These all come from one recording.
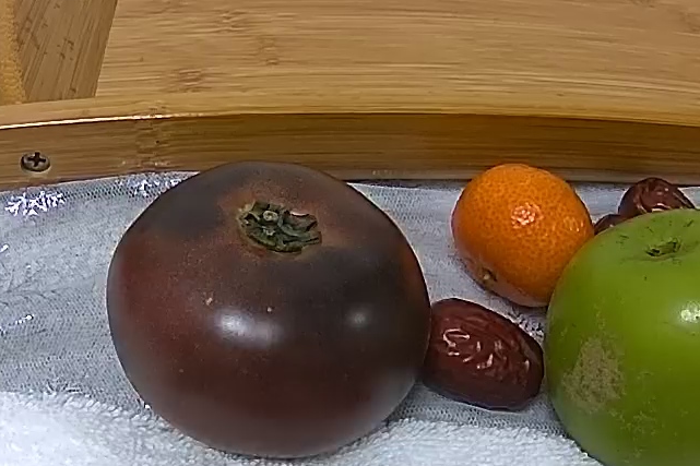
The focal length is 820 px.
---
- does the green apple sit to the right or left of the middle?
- right
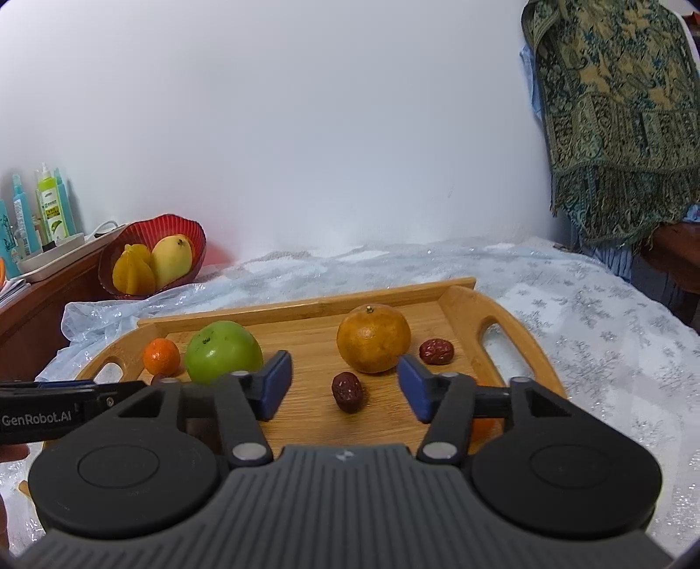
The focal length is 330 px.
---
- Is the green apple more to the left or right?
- left
